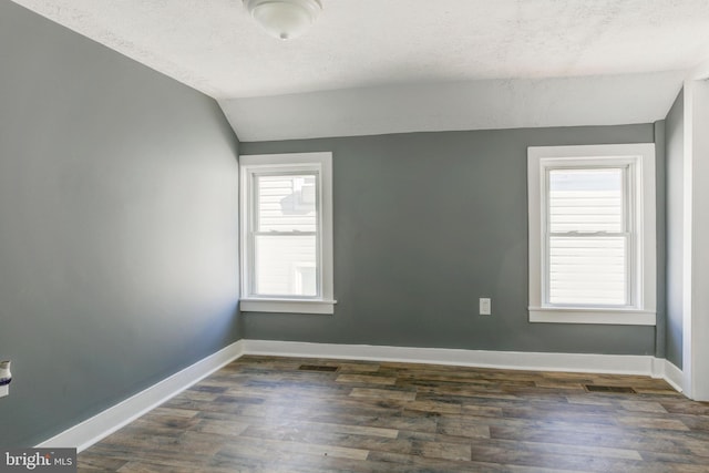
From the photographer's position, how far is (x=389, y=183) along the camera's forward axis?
3.71 meters

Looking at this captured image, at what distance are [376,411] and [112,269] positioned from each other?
1.77m

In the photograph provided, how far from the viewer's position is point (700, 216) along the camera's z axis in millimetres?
2812

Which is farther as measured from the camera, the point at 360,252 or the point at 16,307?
the point at 360,252

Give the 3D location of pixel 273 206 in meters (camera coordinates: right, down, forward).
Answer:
(-0.75, -0.27, 3.99)

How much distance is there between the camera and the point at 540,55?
2730 mm

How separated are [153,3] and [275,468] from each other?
2276 mm

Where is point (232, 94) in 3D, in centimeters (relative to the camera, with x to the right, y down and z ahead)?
(-97, -113, 346)

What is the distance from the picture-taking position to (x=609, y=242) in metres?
3.49

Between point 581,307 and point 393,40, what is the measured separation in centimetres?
251

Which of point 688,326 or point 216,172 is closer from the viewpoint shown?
point 688,326

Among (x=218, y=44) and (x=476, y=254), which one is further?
(x=476, y=254)

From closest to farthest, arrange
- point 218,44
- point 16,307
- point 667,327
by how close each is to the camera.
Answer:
point 16,307, point 218,44, point 667,327

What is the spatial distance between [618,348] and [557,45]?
7.62 ft

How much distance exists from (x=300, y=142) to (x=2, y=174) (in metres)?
2.28

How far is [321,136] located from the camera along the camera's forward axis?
3.79m

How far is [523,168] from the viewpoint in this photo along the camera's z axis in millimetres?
3496

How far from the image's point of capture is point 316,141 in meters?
3.82

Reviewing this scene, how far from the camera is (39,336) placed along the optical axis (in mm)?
2070

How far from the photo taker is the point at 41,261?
2.08 meters

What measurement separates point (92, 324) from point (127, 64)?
1.53m

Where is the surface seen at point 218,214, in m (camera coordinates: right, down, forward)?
(-1.12, -0.18, 3.59)

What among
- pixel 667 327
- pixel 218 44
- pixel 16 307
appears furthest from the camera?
pixel 667 327
